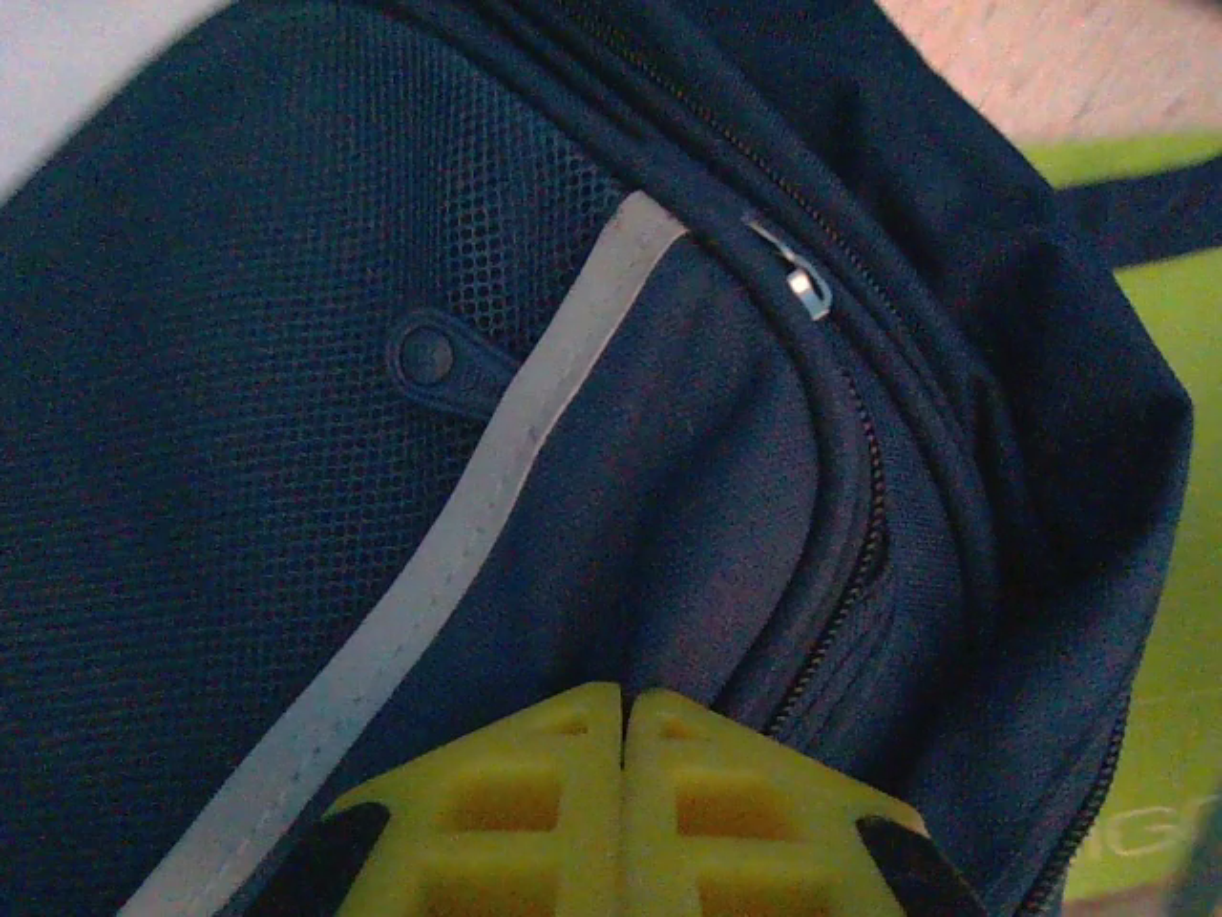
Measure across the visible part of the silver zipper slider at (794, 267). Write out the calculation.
True span ≈ 1.7 cm
Edges: (765, 228), (828, 312)
Apparent span = √((828 - 765)² + (312 - 228)²) = 105 px
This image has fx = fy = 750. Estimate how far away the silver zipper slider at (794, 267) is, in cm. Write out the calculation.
Distance = focal length · true span / apparent span = 750 · 1.7 / 105 = 12.1 cm
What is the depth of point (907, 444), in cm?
11.8
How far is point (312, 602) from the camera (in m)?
0.103
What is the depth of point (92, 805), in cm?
9.8
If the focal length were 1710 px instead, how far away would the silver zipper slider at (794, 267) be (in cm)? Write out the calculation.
Distance = focal length · true span / apparent span = 1710 · 1.7 / 105 = 27.7 cm
